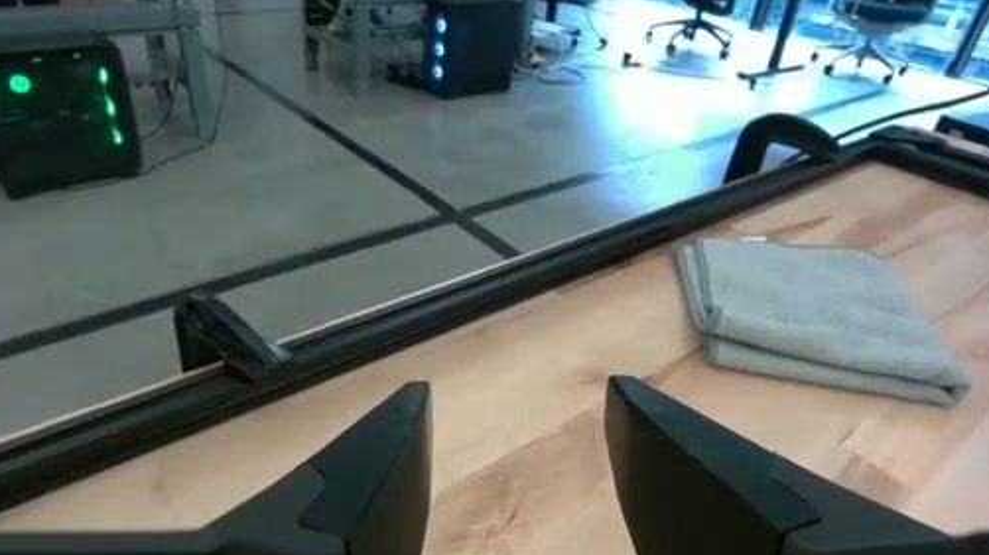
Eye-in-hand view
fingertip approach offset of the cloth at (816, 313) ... 277 millimetres.
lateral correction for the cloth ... Right.
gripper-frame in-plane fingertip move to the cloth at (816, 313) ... Right: 216 millimetres, down: 92 millimetres.
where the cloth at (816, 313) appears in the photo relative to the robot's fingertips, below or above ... Above.
